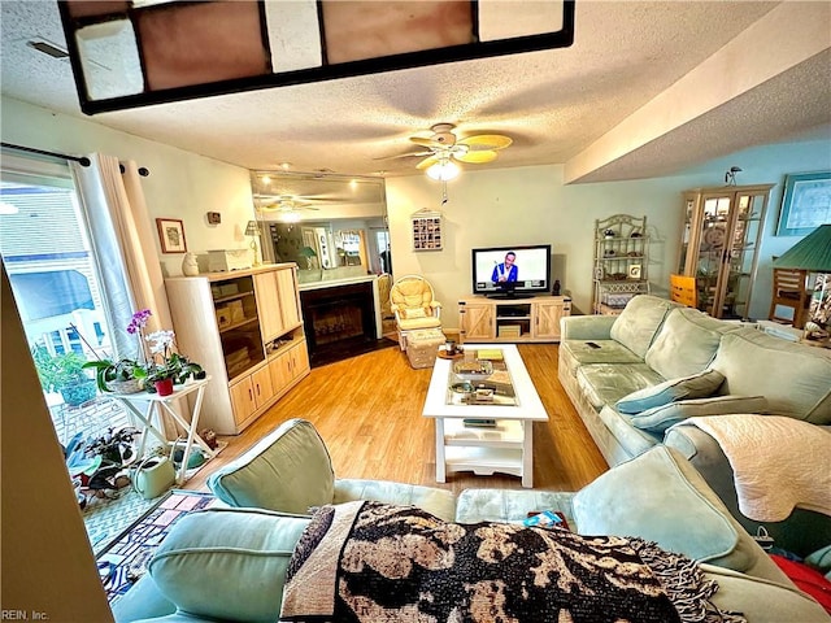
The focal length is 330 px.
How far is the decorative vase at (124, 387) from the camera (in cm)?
202.2
